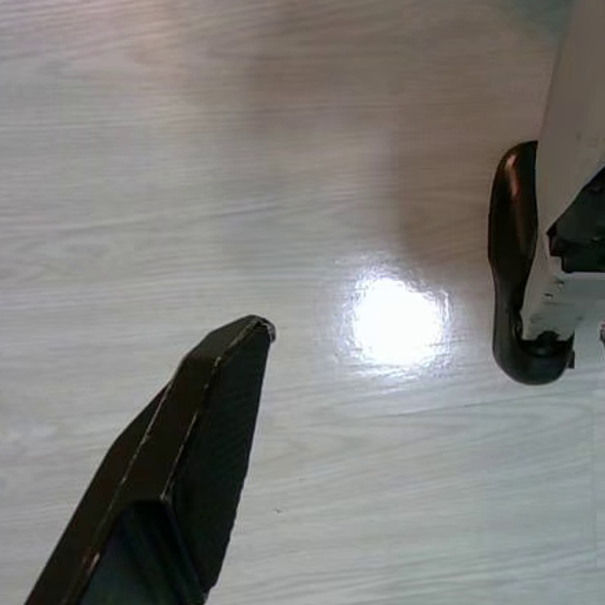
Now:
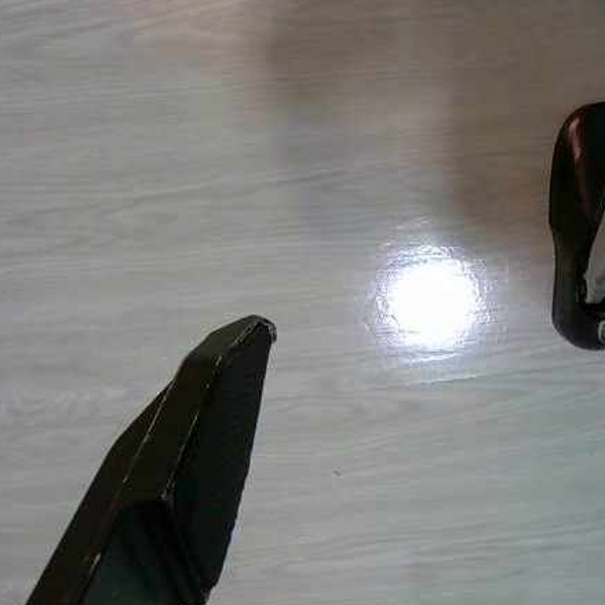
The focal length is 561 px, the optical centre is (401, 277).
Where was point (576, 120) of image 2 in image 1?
[513, 156]
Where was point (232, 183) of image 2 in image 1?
[166, 217]
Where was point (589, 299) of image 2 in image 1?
[524, 336]
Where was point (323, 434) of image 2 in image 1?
[263, 471]
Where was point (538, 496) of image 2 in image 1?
[482, 531]
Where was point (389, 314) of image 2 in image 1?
[332, 348]
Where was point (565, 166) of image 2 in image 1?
[503, 201]
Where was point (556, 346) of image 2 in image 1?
[496, 380]
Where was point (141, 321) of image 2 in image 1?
[71, 357]
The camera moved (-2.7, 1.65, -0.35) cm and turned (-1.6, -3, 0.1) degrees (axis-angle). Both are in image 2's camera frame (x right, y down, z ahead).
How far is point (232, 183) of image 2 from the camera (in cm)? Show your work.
In image 1: (166, 217)
Lens distortion: small
With the camera's turn undone = (166, 217) rotated by (1.6, 3, -0.1) degrees = (199, 203)
Disparity in x = 199 - 232 = -33 px
Pixels from centre = 199 - 401 = -202 px
Depth = (focal length * move right - pixels from centre * move ahead) / disparity = (561 * (-2.7) - (-202) * (-0.35)) / (-33) = (-1514.7 - 70.7) / (-33) = -1585.4 / (-33) = 48.0 cm
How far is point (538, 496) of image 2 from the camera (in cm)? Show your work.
In image 1: (482, 531)
Lens distortion: small
With the camera's turn undone = (482, 531) rotated by (1.6, 3, -0.1) degrees = (511, 514)
Disparity in x = 511 - 538 = -27 px
Pixels from centre = 511 - 401 = 110 px
Depth = (focal length * move right - pixels from centre * move ahead) / disparity = (561 * (-2.7) - 110 * (-0.35)) / (-27) = (-1514.7 - (-38.5)) / (-27) = -1476.2 / (-27) = 54.7 cm
